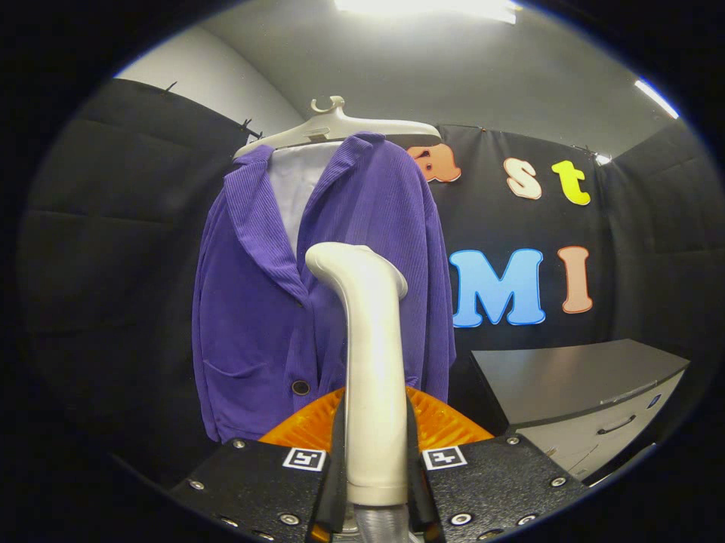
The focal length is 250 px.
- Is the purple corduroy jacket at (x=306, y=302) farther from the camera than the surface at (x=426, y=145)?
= no
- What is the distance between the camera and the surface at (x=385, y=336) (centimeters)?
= 12.6
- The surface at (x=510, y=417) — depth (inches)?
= 8.4
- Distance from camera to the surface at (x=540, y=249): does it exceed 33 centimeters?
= yes
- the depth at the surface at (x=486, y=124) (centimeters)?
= 227.0
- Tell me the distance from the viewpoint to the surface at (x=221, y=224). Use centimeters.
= 31.7
